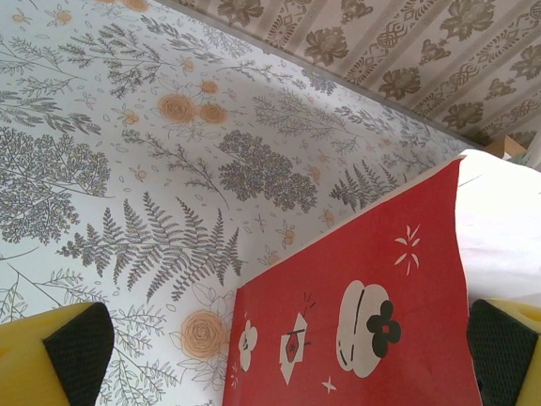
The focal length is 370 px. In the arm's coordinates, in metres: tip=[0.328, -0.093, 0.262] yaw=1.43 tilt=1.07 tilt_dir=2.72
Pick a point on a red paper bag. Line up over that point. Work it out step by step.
Red paper bag: at (355, 323)
Spot straight below the gripper: (145, 377)
Error right in the image ≈ 0.062 m
Error up in the image ≈ 0.012 m
Image right, in the arm's axes = (cos(yaw), sin(yaw)) = (cos(1.43), sin(1.43)) = (0.140, 0.990)
Image up, in the arm's axes = (-sin(yaw), cos(yaw)) = (-0.990, 0.140)
Move = error right × image right + error up × image up = 0.062 × (0.140, 0.990) + 0.012 × (-0.990, 0.140) = (-0.003, 0.063) m
Goal = tip + move = (0.328, -0.093) + (-0.003, 0.063) = (0.325, -0.030) m
Length of the move = √((-0.003)² + 0.063²) = 0.063 m
Lined up before moving (within 0.02 m)? 0.063 ≥ 0.02, so no
